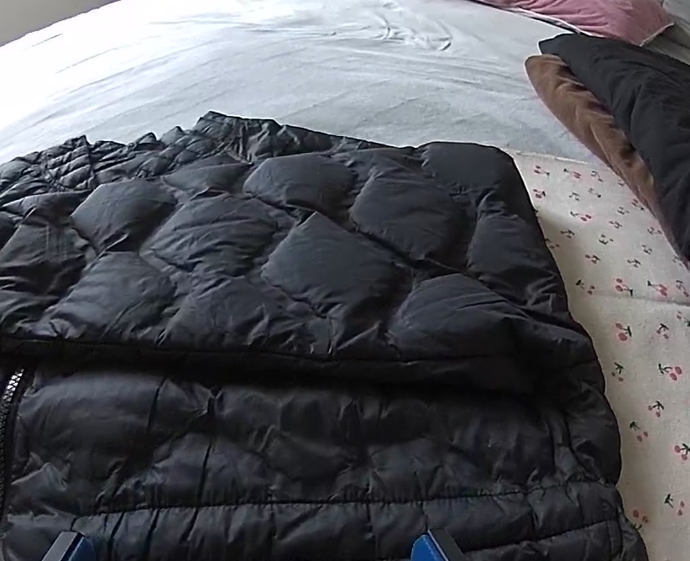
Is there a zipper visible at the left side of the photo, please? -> Yes, there is.
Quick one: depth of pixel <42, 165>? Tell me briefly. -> The depth is 411 mm.
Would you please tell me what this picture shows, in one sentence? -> A folded black quilted jacket lies on a bed with pale bedding, next to a cream cloth with a small cherry pattern and some black and brown fabric items, with two blue-and-black gripper tips at the bottom edge.
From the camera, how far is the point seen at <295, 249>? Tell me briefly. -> The point seen at <295, 249> sits about 271 mm away.
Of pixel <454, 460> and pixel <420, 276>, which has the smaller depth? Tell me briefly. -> It's pixel <454, 460>.
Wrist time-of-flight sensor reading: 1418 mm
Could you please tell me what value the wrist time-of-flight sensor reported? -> The wrist time-of-flight sensor reported 1418 mm.
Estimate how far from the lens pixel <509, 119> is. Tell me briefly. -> Approximately 526 mm.
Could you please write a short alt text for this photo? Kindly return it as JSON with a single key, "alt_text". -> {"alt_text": "A black quilted puffer jacket folded on a bed, with a cherry-print cloth beside it"}
